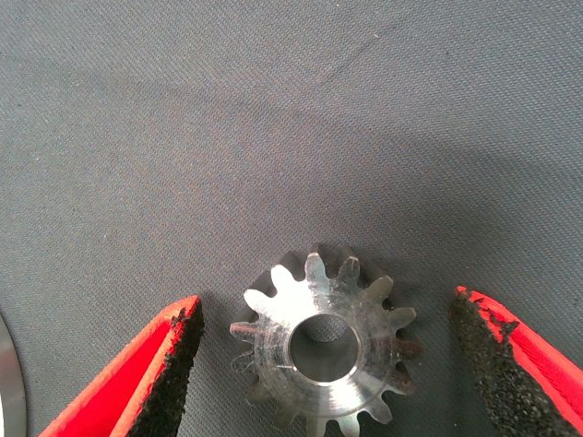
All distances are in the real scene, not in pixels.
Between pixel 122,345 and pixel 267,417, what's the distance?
1.8 inches
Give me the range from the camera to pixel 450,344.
3.9 inches
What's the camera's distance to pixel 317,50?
3.9 inches
